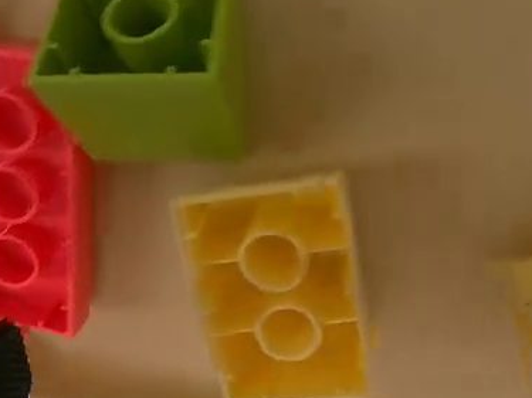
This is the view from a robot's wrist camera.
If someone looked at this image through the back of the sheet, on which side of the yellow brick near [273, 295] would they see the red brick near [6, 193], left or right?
Right
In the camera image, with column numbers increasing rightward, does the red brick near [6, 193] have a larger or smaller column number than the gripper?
Smaller
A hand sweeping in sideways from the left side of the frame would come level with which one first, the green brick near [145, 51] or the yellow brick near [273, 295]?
The green brick
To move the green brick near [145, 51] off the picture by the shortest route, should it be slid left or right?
Left
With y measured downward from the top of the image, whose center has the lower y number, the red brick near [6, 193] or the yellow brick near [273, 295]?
The red brick
